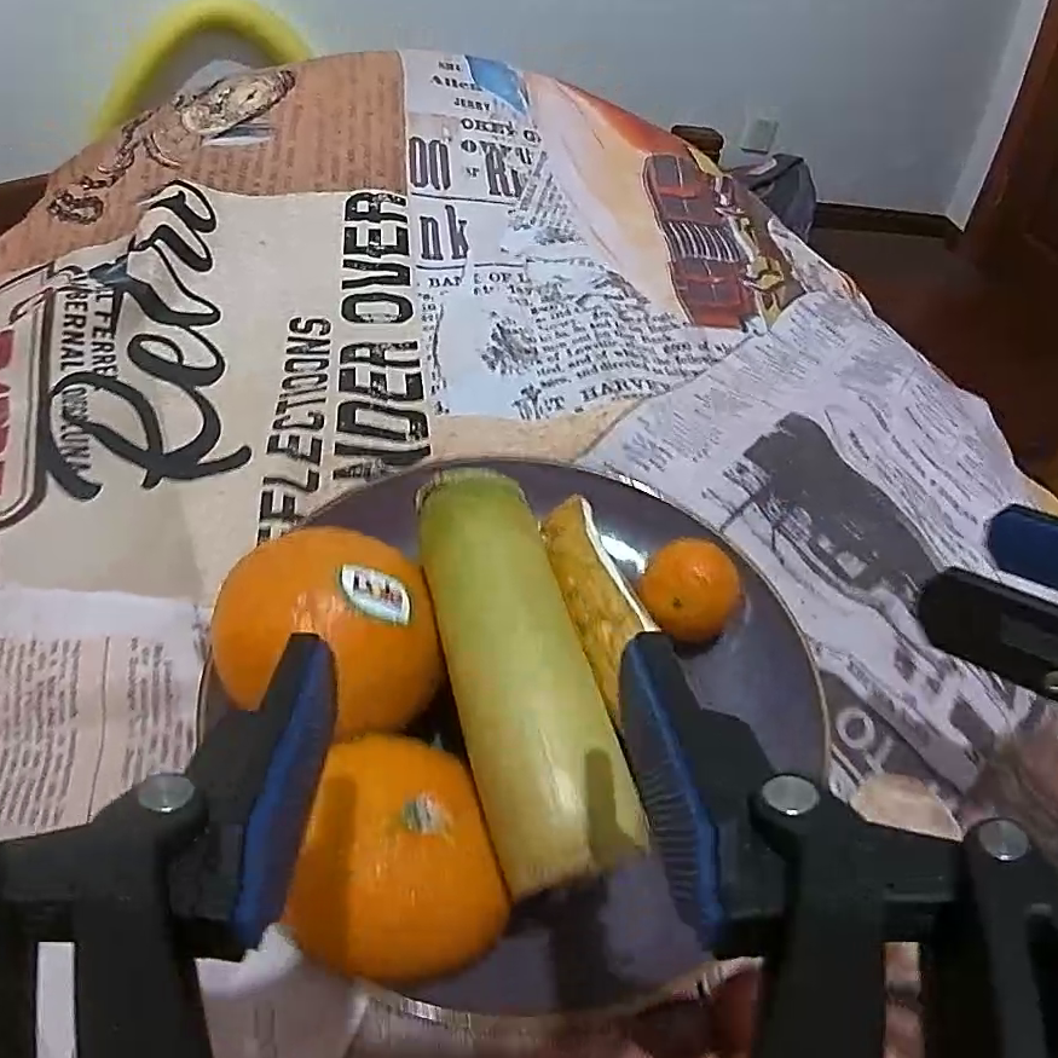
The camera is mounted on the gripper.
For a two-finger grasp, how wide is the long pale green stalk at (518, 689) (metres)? 0.032 metres.
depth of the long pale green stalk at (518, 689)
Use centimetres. 16.0 centimetres.
